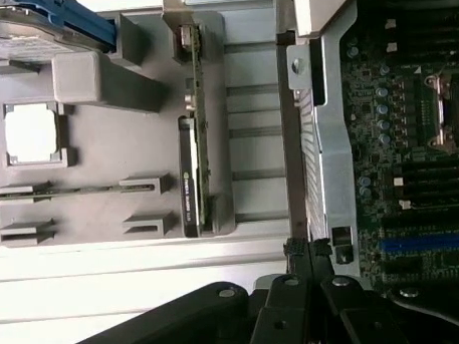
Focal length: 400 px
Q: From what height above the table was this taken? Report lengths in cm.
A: 37.0 cm
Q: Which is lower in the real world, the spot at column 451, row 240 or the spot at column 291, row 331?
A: the spot at column 451, row 240
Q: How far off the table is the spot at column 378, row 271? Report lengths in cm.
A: 1.6 cm
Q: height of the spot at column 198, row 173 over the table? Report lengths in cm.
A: 8.0 cm
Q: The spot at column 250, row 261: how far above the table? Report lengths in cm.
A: 0.0 cm
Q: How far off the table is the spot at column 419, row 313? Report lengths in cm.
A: 27.5 cm
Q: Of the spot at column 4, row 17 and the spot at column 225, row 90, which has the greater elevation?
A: the spot at column 4, row 17
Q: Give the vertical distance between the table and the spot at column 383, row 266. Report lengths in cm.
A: 1.6 cm
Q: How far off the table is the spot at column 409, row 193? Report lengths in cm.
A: 2.4 cm
